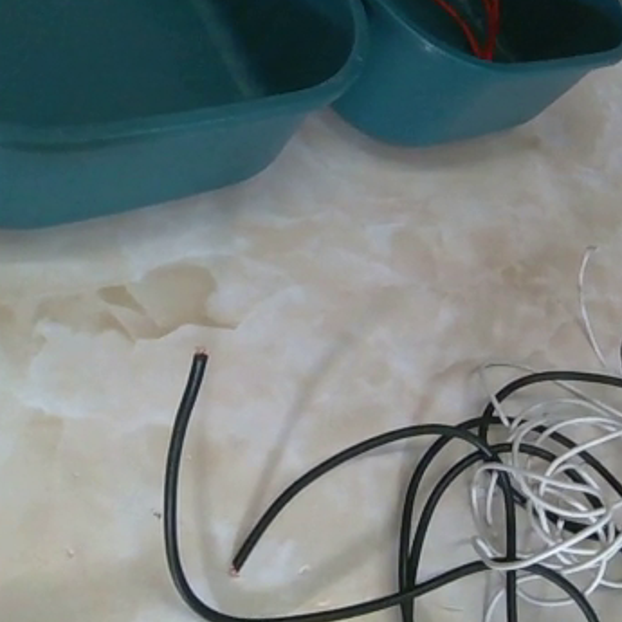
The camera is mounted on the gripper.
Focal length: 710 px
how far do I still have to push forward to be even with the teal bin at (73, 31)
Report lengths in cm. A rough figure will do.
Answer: ~22cm
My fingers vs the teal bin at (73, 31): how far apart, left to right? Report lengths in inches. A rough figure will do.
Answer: Left 4in
